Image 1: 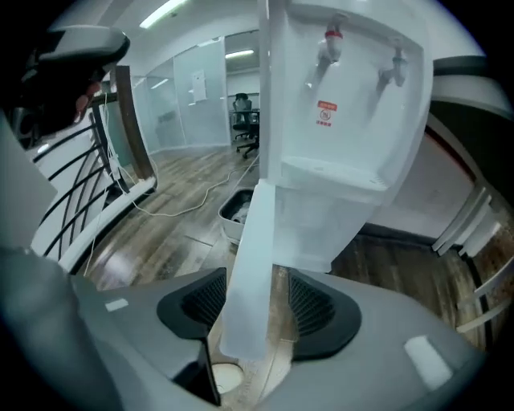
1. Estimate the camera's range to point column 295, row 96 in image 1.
15.7 centimeters
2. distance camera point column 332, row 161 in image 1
21.0 centimeters
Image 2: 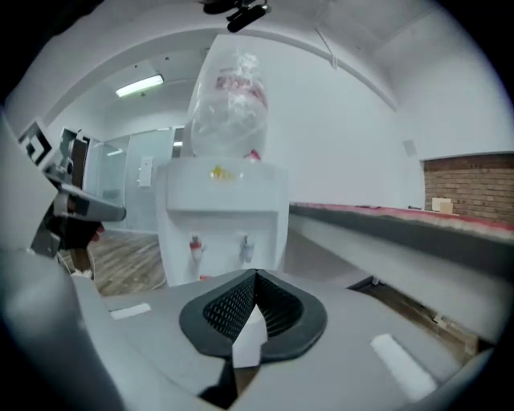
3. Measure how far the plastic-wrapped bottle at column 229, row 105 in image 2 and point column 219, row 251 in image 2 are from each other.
37.0 centimeters
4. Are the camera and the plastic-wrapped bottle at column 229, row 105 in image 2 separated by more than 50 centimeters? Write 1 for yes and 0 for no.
0
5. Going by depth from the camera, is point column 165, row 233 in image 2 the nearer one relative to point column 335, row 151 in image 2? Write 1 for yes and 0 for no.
1
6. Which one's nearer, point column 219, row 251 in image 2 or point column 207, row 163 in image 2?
point column 207, row 163 in image 2
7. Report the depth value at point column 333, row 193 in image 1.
20.5 centimeters
